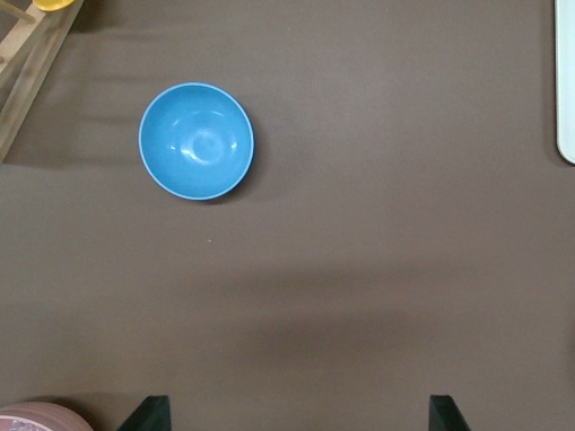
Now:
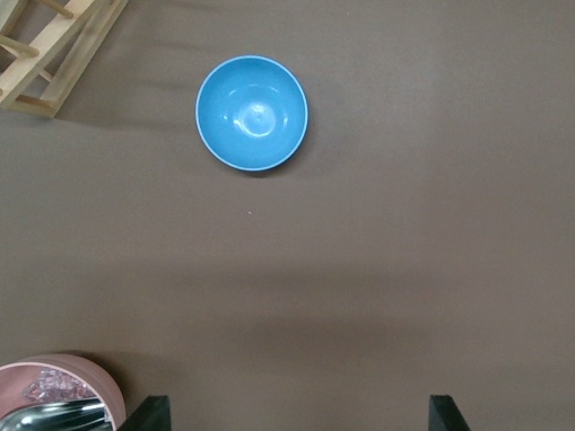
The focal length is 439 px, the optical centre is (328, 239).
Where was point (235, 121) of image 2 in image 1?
[183, 150]
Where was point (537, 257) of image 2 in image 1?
[510, 259]
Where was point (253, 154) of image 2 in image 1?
[204, 181]
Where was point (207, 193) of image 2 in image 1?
[164, 225]
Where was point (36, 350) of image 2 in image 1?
[8, 399]
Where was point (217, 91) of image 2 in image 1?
[160, 122]
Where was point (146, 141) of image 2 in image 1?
[97, 178]
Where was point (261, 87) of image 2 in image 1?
[205, 113]
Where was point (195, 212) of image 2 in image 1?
[155, 245]
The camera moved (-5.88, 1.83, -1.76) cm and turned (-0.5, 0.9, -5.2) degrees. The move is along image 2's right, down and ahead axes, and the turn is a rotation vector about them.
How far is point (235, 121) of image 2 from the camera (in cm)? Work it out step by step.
Same point in image 1: (183, 150)
Lens distortion: small
Without the rotation = (183, 150) rotated by (0.5, -0.9, 5.2) degrees = (184, 132)
Disparity in x = 184 - 235 = -51 px
Pixels from centre = 184 - 328 = -144 px
Depth = (focal length * move right - pixels from centre * move ahead) / disparity = (439 * (-5.88) - (-144) * (-1.76)) / (-51) = (-2581.32 - 253.44) / (-51) = -2834.76 / (-51) = 55.6 cm
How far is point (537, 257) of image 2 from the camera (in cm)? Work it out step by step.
Same point in image 1: (510, 259)
Lens distortion: small
Without the rotation = (510, 259) rotated by (0.5, -0.9, 5.2) degrees = (500, 271)
Disparity in x = 500 - 537 = -37 px
Pixels from centre = 500 - 328 = 172 px
Depth = (focal length * move right - pixels from centre * move ahead) / disparity = (439 * (-5.88) - 172 * (-1.76)) / (-37) = (-2581.32 - (-302.72)) / (-37) = -2278.6 / (-37) = 61.6 cm
